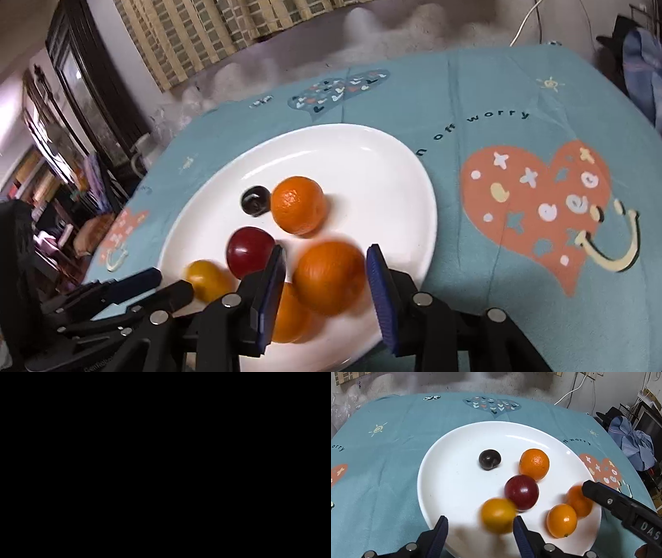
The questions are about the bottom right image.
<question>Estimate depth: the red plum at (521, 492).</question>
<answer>About 158 millimeters.</answer>
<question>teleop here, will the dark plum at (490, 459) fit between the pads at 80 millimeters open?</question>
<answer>Yes.</answer>
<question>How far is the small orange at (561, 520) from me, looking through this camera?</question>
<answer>About 138 millimeters.</answer>
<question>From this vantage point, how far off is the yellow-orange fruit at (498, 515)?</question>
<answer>About 136 millimeters.</answer>
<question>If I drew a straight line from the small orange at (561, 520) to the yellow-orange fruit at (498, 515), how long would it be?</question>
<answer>About 71 millimeters.</answer>
